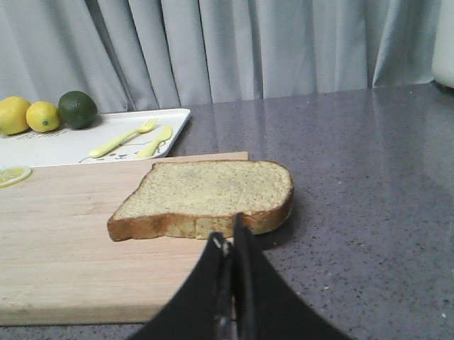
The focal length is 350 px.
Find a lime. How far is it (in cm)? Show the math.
Pixel: (78, 111)
Edges: (77, 91), (77, 128)
Size in the image = 128 - 91 = 37 px
Physical size ~ 7.1 cm
Distance from the camera = focal length * physical size / size in the image = 350 * 7.1 / 37 = 67.2 cm
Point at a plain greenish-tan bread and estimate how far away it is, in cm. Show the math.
Pixel: (191, 200)
Edges: (124, 201), (292, 197)
Size in the image = sqrt((292 - 124)**2 + (201 - 197)**2) = 168 px
Physical size ~ 14.1 cm
Distance from the camera = focal length * physical size / size in the image = 350 * 14.1 / 168 = 29.4 cm
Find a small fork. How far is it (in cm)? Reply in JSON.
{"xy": [100, 151], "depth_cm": 50.6}
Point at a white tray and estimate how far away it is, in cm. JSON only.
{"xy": [62, 146], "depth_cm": 57.0}
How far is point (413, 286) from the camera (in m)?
0.221
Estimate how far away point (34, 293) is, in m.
0.229
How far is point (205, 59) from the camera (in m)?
0.745
